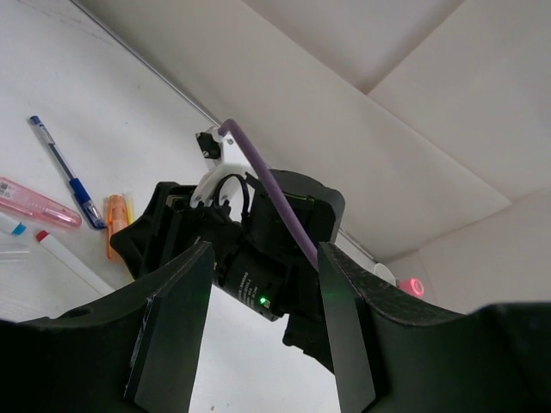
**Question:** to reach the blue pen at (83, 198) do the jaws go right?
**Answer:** No.

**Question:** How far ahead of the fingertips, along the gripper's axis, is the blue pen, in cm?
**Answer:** 16.6 cm.

